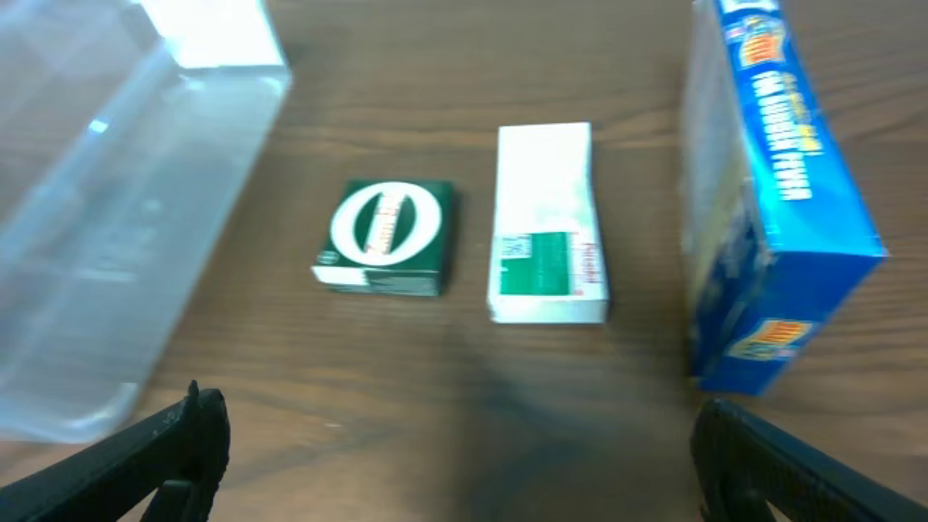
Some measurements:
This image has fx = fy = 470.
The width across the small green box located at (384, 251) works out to 0.064 m.
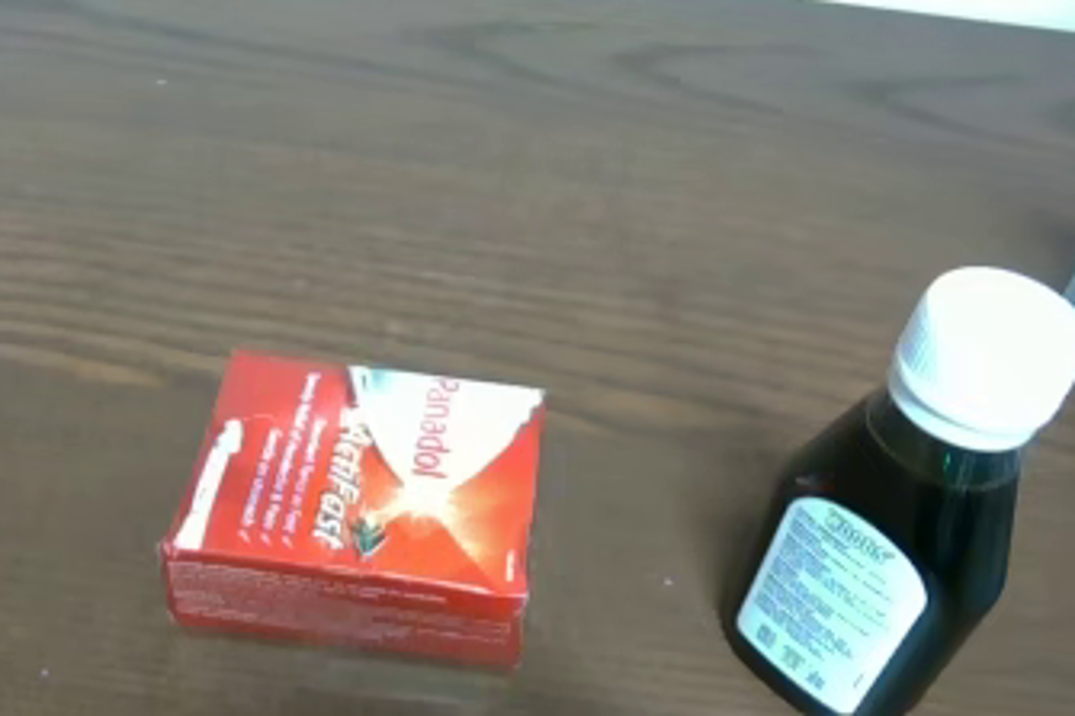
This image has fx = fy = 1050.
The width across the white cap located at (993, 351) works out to 0.030 m.
